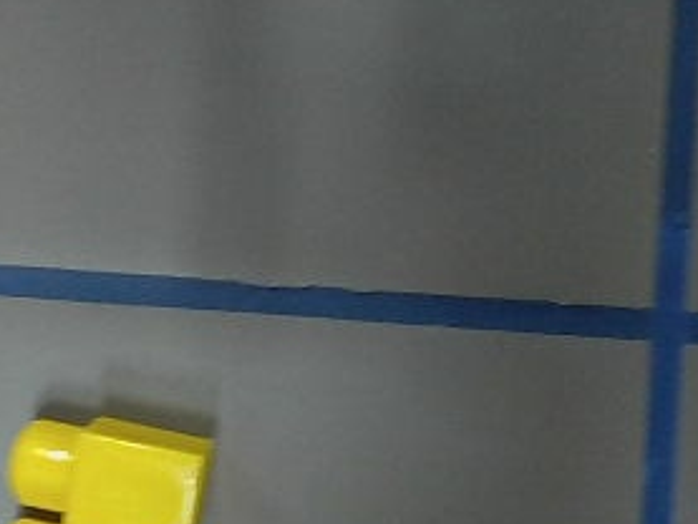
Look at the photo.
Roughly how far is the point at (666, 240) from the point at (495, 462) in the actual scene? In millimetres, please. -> 87
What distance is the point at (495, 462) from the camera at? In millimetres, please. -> 369
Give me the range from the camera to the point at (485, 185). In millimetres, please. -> 369
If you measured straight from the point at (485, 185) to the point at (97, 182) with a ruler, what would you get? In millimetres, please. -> 121
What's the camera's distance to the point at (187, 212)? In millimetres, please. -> 365
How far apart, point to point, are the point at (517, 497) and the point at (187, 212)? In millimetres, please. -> 137
